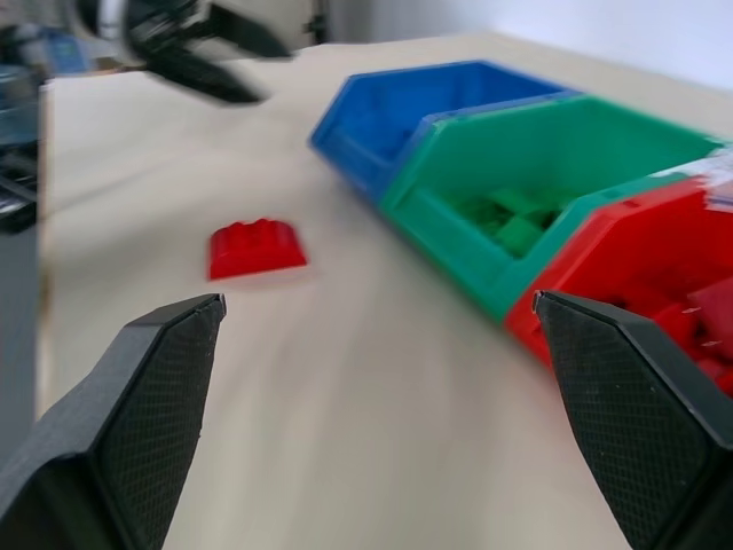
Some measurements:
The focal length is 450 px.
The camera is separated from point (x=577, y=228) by 205 millimetres.
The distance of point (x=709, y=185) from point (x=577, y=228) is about 78 millimetres.
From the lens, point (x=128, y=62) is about 292 millimetres away.
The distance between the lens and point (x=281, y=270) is 288 millimetres.
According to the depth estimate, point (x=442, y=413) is 202 millimetres from the camera.
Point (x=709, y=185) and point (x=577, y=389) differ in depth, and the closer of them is point (x=577, y=389).
